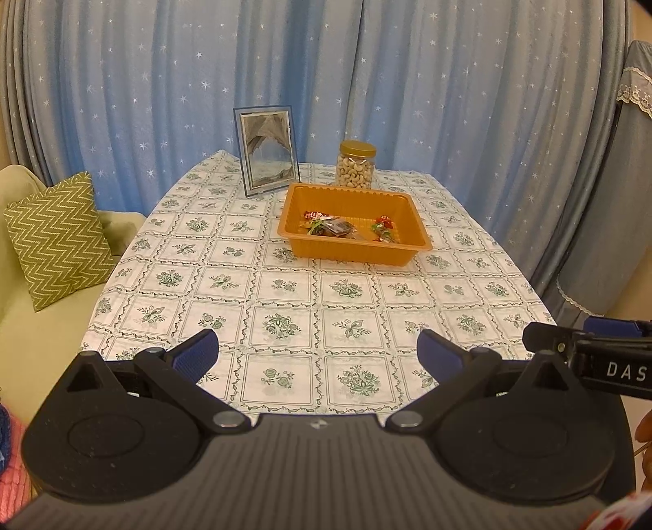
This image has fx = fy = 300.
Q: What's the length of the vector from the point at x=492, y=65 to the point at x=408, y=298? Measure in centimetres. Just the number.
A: 98.9
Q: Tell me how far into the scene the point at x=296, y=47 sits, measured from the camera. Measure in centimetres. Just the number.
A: 82.1
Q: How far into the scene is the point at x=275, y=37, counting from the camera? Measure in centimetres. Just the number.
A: 76.9
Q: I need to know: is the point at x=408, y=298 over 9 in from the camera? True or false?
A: true
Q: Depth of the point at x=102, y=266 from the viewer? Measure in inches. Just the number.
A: 34.3
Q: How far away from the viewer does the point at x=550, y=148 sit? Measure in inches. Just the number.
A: 40.2
